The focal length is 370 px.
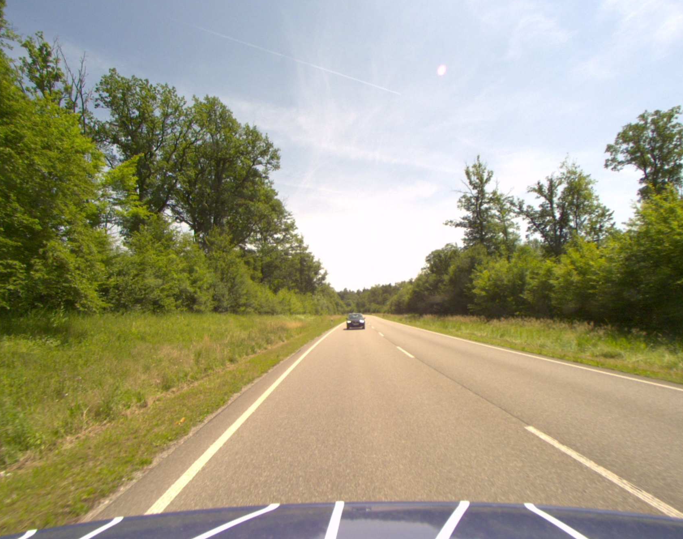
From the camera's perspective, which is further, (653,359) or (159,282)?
(159,282)

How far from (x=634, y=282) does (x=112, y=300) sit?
22.6 meters

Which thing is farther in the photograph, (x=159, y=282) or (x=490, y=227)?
(x=490, y=227)

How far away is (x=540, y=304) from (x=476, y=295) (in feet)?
40.1

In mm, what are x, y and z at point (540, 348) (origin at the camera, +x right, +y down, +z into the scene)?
(8854, 3549, 16184)

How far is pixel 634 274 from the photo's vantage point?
16043 mm

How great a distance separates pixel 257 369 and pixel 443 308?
145 ft

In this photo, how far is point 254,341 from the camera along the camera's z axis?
16.5m

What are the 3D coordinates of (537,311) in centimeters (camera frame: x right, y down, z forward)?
(1479, 330, 2780)

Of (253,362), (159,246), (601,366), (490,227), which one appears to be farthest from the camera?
(490,227)

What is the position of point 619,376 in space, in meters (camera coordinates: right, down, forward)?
(6.76, 2.64, 8.75)

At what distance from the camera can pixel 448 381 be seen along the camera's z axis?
28.2 ft

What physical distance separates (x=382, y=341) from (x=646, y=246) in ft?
43.0

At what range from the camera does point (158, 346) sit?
12335 millimetres

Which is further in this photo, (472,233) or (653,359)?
(472,233)

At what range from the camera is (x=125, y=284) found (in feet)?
50.1

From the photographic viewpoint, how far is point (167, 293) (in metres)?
18.6

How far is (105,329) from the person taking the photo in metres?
11.6

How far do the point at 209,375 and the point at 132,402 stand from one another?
152 inches

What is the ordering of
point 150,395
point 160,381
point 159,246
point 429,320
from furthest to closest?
point 429,320 > point 159,246 > point 160,381 > point 150,395

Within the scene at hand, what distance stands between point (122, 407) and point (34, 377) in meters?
2.02

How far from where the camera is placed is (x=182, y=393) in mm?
8479

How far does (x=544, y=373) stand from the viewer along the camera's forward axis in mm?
9175
